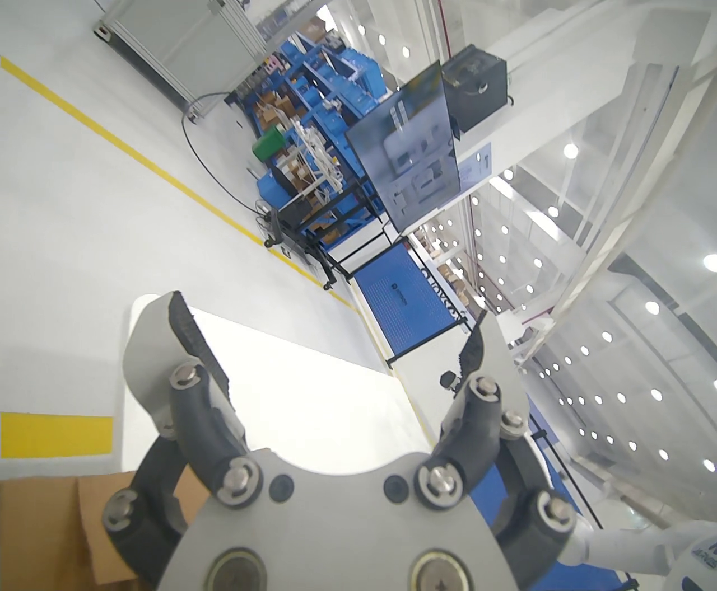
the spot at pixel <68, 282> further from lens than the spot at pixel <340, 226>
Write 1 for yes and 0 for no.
0

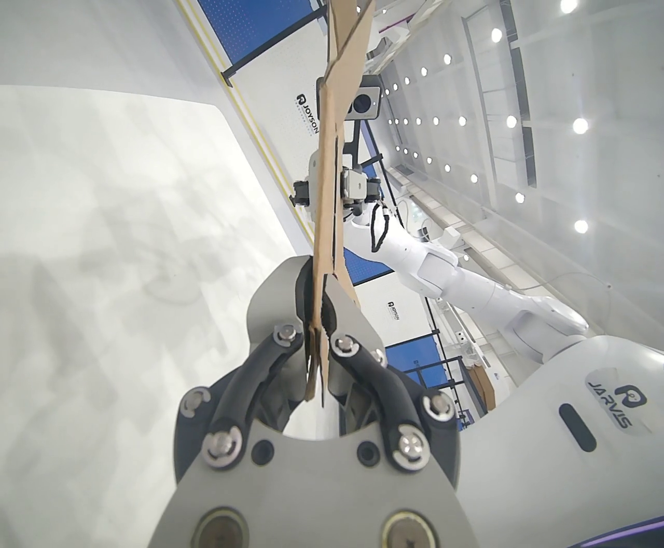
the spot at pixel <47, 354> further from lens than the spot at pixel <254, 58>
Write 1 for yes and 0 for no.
0

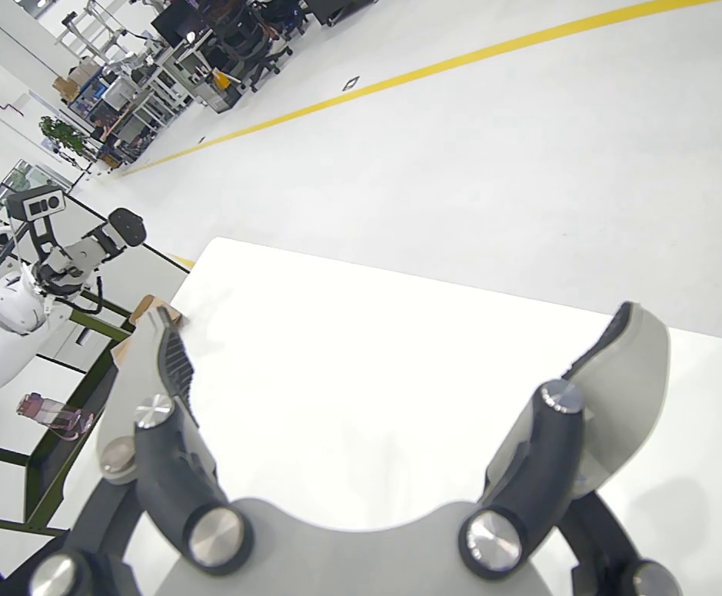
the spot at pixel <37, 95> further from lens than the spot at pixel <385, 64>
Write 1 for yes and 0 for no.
1

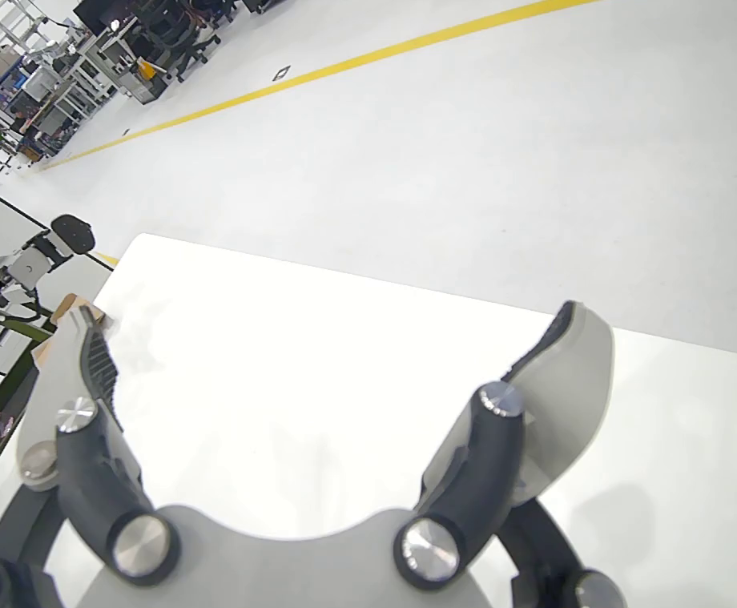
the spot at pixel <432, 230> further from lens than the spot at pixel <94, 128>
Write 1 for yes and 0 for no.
0

